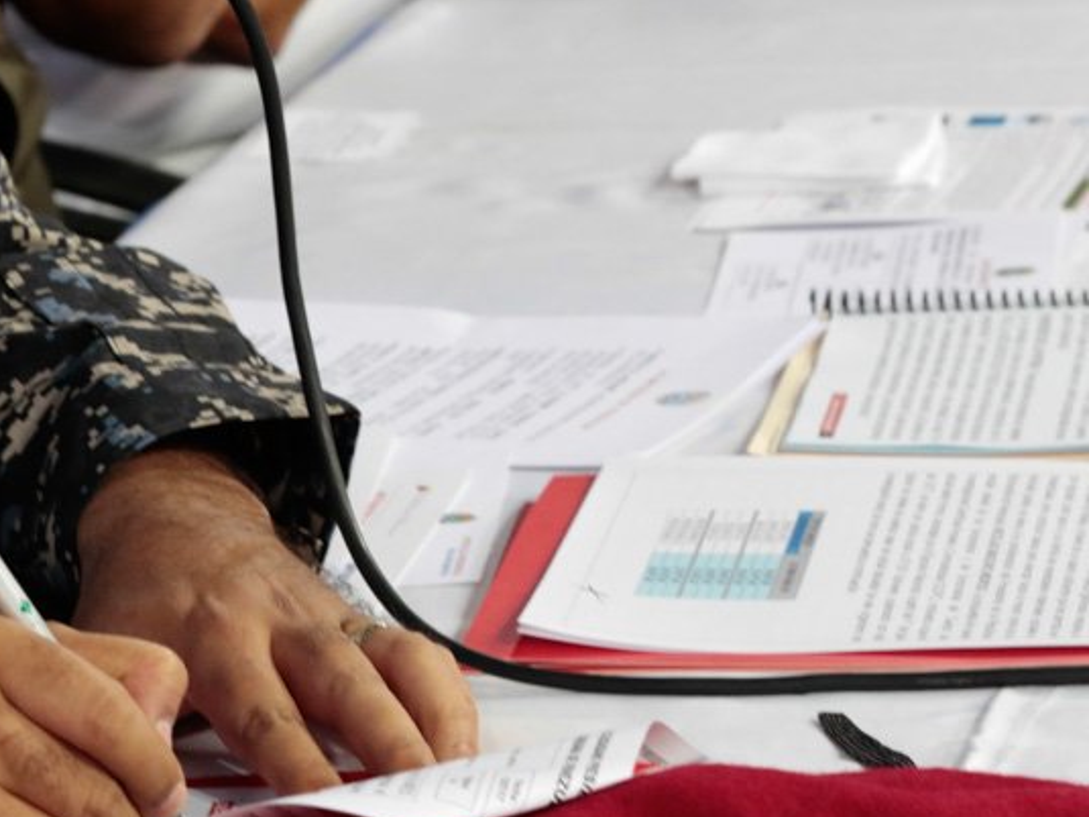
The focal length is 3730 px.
the spot at <294, 467> distance to camera ... 1.13 m
distance from camera to the printed document at <534, 375> ... 1.28 m
distance to the spot at <929, 161> minus distance to the spot at <965, 604> ... 0.45 m
camera range gap the spot at <336, 327> over the ballpoint pen at <5, 593> ... 0.41 m
measured distance the ballpoint pen at <5, 593> to the spot at <965, 604> ... 0.28 m
